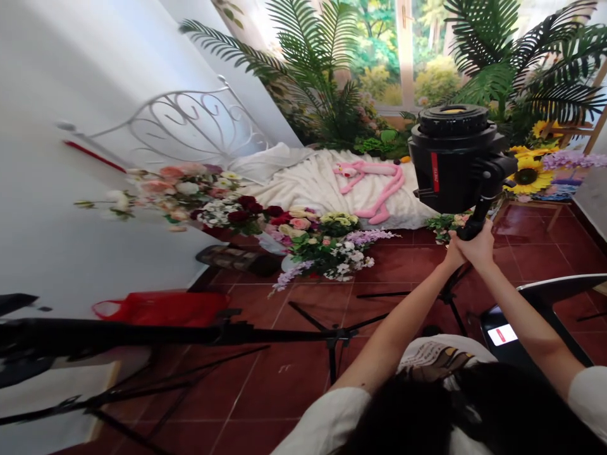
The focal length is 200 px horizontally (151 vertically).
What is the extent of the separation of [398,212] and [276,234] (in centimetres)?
89.9

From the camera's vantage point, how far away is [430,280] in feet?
1.183

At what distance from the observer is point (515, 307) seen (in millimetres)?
229

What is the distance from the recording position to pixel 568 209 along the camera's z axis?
4.346ft

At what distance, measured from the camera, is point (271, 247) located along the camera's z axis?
261.8cm

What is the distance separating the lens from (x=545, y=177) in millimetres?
588

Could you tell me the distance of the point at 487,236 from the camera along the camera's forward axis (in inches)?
11.58

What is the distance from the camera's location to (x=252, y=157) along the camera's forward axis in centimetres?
268.0

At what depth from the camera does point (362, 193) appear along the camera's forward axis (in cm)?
183.6

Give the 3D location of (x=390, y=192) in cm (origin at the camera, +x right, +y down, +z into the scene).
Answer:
(58.8, -37.4, 156.1)

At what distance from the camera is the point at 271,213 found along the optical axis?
144.1 cm

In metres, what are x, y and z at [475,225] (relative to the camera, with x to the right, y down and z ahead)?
(0.287, -0.005, 0.294)

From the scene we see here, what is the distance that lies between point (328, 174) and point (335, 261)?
49.64 inches

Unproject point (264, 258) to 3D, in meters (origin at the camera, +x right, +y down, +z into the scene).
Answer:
(-0.296, 0.360, 2.292)

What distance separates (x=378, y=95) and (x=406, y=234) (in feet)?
6.716

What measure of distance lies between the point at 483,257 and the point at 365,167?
2001 mm

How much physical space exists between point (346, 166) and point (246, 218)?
1.121 meters
